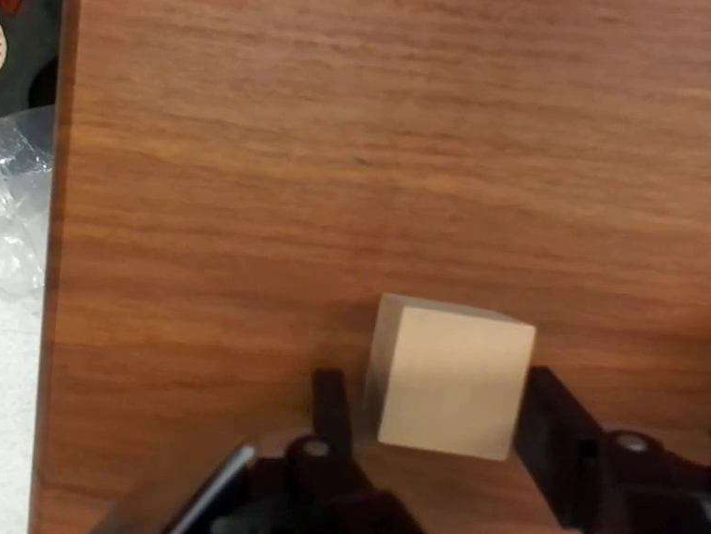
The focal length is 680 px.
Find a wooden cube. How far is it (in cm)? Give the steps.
Location: (453, 387)
Edge pixels: (433, 451), (460, 305)
Size in pixels = sqrt((460 - 433)^2 + (451 - 305)^2) = 148 px
Physical size ≈ 3.3 cm
Depth = focal length * physical size / size in pixels = 680 * 3.3 / 148 = 15.2 cm
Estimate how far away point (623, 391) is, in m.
0.180
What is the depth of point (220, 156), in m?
0.167
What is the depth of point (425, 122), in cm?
16.7
